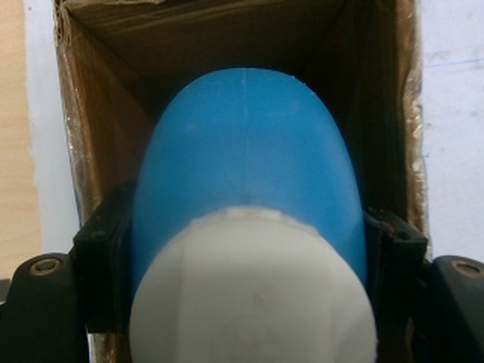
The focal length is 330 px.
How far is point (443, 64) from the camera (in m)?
0.236
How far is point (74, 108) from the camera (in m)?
0.100
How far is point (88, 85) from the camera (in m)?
0.108
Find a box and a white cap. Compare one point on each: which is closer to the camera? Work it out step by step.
Box: pixel (138, 47), depth ≈ 12.8 cm
White cap: pixel (251, 297), depth ≈ 5.2 cm
Compare the depths: 5.2 < 12.8
Closer to the camera: white cap
